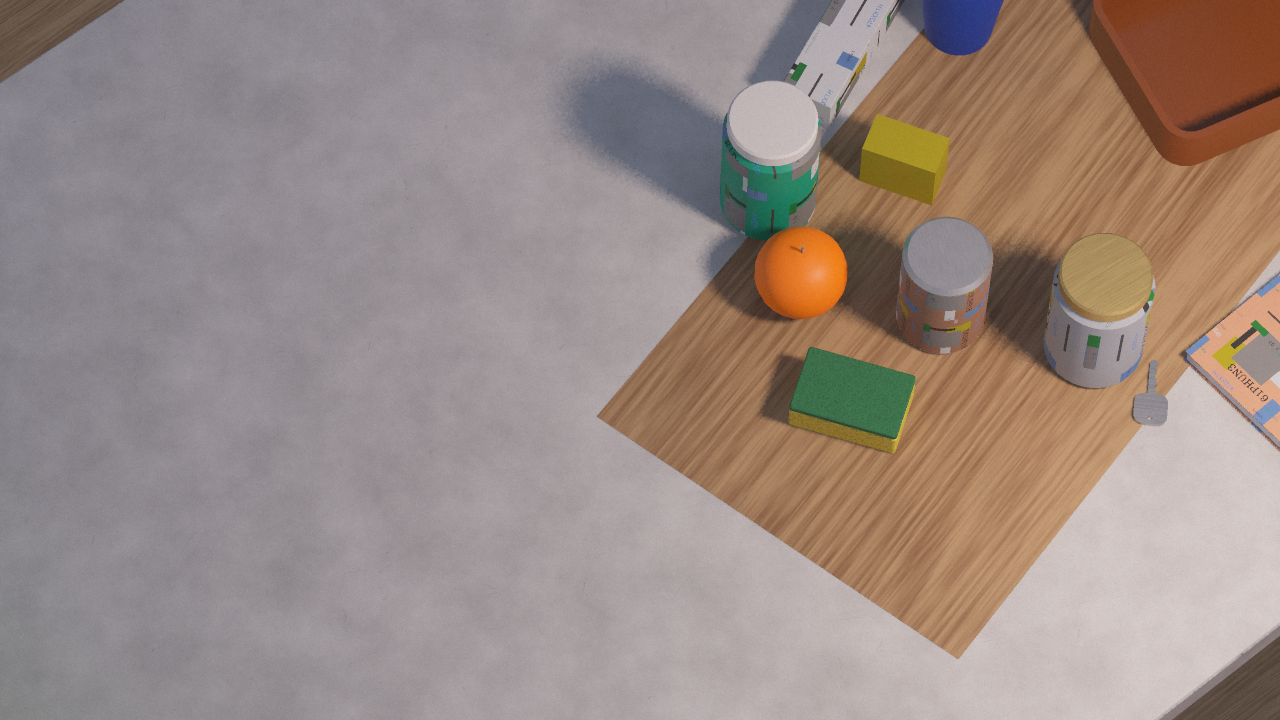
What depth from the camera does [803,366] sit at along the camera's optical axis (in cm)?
416.7

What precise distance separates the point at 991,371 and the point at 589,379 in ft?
1.094

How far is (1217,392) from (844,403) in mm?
314

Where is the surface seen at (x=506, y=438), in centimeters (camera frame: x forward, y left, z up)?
(417.1, 11.0, -6.5)

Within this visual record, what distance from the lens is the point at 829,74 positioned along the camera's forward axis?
14.071ft

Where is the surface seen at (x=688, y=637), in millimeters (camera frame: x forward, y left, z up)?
(4089, -39, -224)

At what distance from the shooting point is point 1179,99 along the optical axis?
170.07 inches

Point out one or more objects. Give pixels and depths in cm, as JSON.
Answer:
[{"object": "jar", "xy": [769, 159], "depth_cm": 413.6}]

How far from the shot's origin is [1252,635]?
4.094 m

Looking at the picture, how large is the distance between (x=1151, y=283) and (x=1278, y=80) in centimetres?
32.2

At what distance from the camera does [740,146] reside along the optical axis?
4.140 m

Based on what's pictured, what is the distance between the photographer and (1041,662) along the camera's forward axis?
4.081m

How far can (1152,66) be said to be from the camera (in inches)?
170.66

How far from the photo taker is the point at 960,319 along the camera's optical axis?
415.4cm

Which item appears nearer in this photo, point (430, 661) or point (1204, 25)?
point (430, 661)

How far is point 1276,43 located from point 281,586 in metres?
0.982
